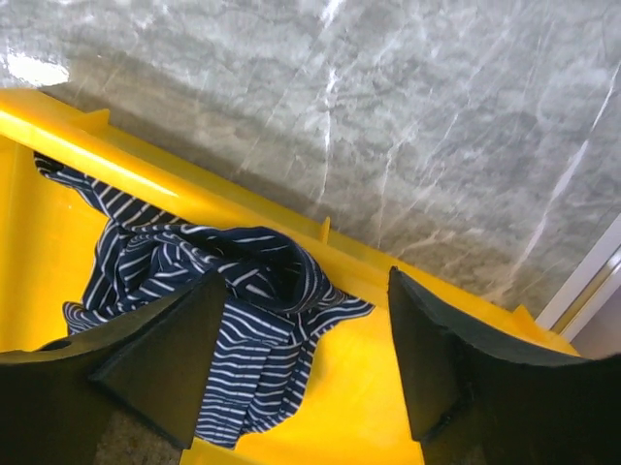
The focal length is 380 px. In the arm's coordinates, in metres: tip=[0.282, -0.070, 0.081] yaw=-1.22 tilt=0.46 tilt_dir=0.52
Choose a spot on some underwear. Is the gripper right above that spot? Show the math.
Underwear: at (243, 310)
Where the gripper would land: (304, 277)
Error right in the picture ≈ -0.036 m
Error up in the picture ≈ -0.038 m
Picture right, in the arm's axes = (cos(yaw), sin(yaw)) = (cos(-1.22), sin(-1.22)) = (0.344, -0.939)
Picture up, in the arm's axes = (-sin(yaw), cos(yaw)) = (0.939, 0.344)
Move = error right × picture right + error up × picture up = -0.036 × (0.344, -0.939) + (-0.038) × (0.939, 0.344) = (-0.048, 0.021) m
Target = tip + move = (0.282, -0.070) + (-0.048, 0.021) = (0.234, -0.049) m
Length of the move = √((-0.048)² + 0.021²) = 0.052 m
Lined up (within 0.02 m)? 0.052 ≥ 0.02, so no
